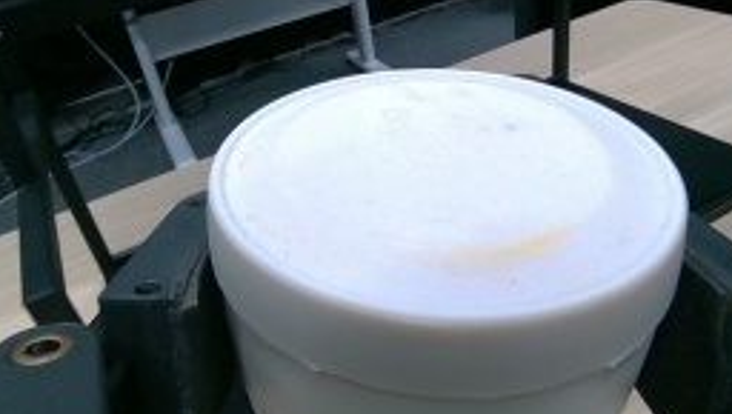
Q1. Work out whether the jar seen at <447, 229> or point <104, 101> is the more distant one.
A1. Point <104, 101>.

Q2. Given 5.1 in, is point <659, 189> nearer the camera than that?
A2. Yes.

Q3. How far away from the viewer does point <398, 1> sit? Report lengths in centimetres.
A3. 255.2 cm.

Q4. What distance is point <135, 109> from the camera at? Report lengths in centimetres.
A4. 212.8 cm.

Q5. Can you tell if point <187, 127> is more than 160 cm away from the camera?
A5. Yes.

